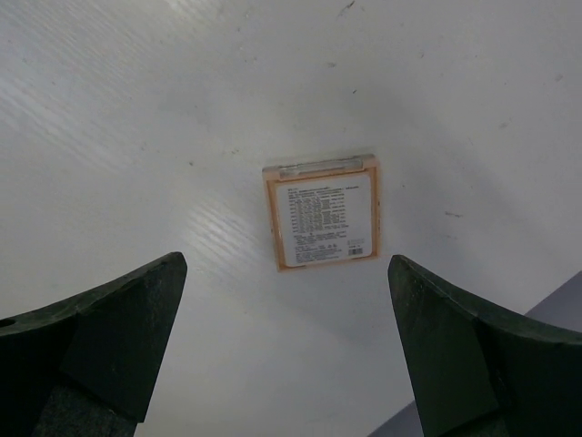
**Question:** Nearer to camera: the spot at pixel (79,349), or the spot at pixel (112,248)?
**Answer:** The spot at pixel (79,349)

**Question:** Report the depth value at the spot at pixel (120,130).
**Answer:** 201 mm

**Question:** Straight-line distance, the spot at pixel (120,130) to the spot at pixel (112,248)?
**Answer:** 78 mm

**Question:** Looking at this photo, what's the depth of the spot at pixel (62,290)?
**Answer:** 242 mm

